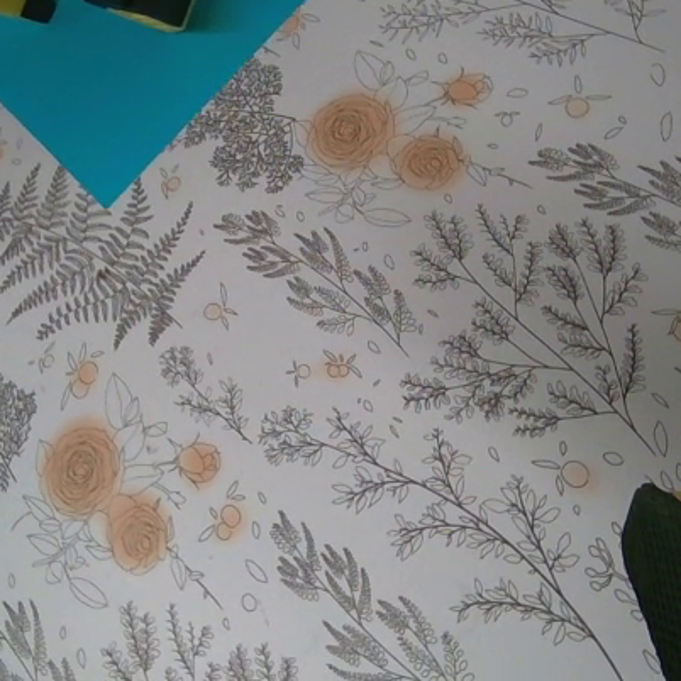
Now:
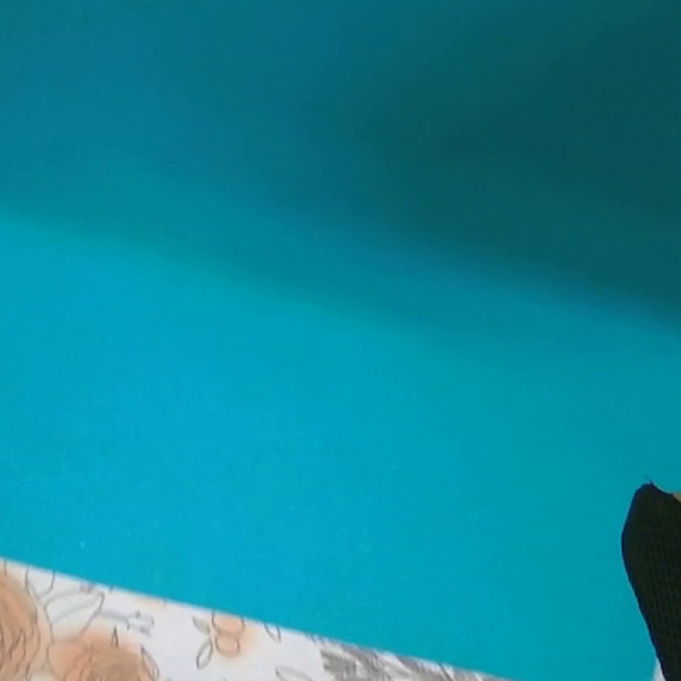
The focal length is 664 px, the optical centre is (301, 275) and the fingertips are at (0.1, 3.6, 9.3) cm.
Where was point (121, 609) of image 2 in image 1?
[168, 486]
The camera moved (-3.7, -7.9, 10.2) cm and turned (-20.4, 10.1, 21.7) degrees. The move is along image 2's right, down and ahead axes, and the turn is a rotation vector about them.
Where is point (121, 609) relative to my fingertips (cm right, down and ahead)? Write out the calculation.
In image 1: (168, 486)
Lens distortion: small
With the camera's turn undone = (168, 486) rotated by (20.4, -10.1, -21.7) degrees = (98, 306)
Disparity in y = 306 - 609 = -303 px
Pixels from centre = 306 - 275 = 31 px
Depth = (focal length × move down - pixels from centre × move ahead) / disparity = (664 × (-7.9) - 31 × 10.2) / (-303) = (-5245.6 - 316.2) / (-303) = -5561.8 / (-303) = 18.4 cm
Right of the camera = (x - centre x) × depth / focal length = (121 - 301) × 18.4 / 664 = -5.0 cm
Down from the camera = (y - centre y) × depth / focal length = (609 - 275) × 18.4 / 664 = 9.3 cm
Offset = (right, down, depth) - fingertips = (-5.0, 9.3, 18.4) - (0.1, 3.6, 9.3) = (-5.1, 5.7, 9.1) cm
Would the fingertips close on that exact spot? no
